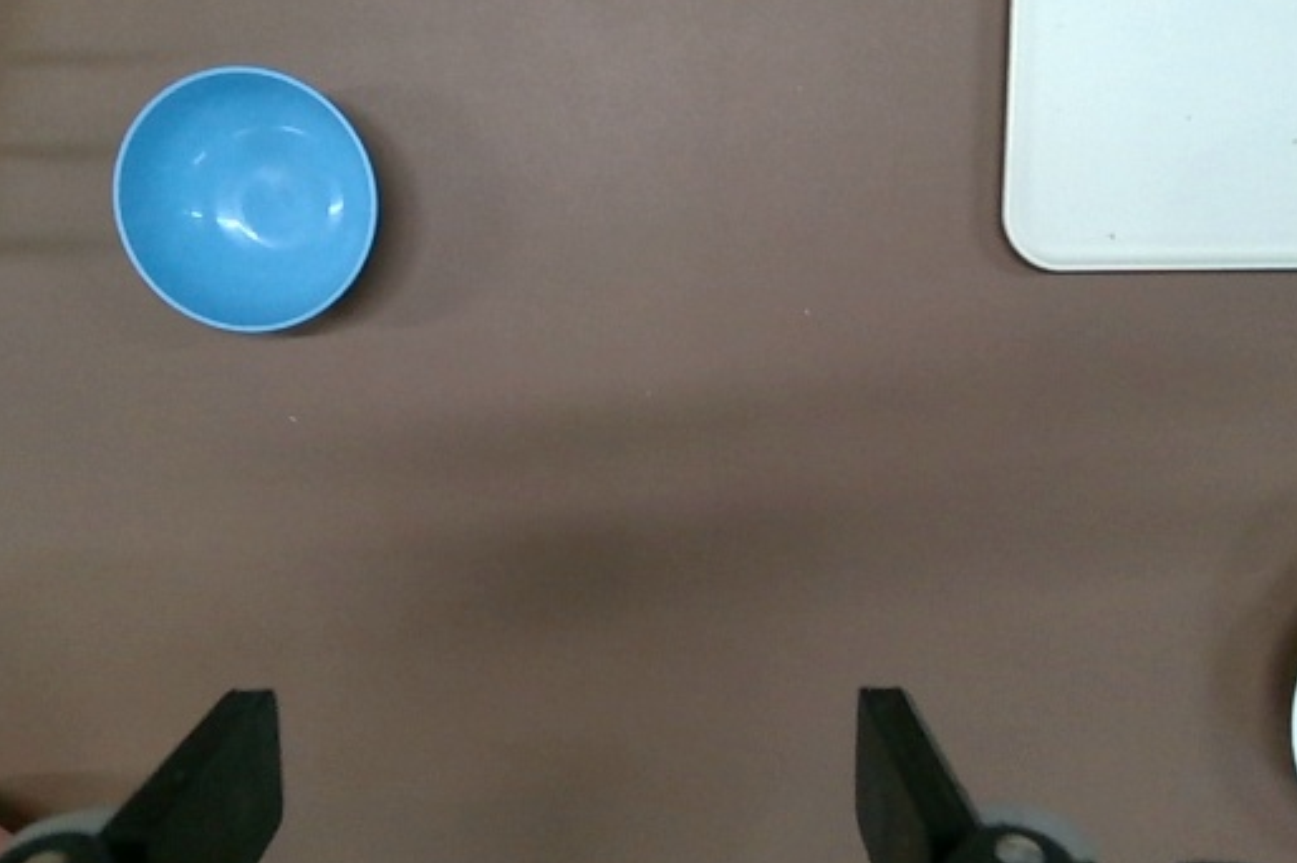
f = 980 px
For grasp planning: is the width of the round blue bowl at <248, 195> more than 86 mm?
yes
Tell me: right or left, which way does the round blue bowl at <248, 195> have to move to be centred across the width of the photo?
right
